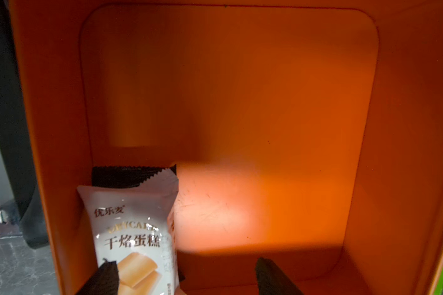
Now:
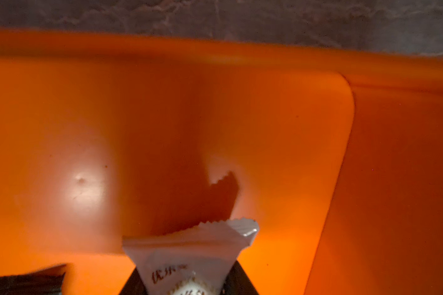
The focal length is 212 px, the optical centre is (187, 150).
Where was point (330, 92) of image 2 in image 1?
[360, 27]
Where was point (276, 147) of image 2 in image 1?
[323, 69]
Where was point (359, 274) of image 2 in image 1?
[396, 154]
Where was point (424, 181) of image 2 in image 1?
[433, 61]
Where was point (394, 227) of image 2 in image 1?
[417, 104]
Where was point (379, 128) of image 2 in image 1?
[398, 44]
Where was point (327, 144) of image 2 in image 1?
[361, 67]
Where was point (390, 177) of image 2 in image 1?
[410, 72]
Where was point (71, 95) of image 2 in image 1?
[193, 31]
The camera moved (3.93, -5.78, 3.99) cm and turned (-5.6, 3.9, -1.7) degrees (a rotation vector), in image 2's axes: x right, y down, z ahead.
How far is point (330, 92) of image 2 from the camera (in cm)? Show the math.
Same point in image 1: (360, 27)
Lens distortion: small, but non-square pixels can throw off triangulation
Depth by eye ≈ 9.0 cm
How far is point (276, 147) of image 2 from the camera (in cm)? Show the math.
Same point in image 1: (323, 69)
Lens distortion: small, but non-square pixels can throw off triangulation
Depth by eye ≈ 9.5 cm
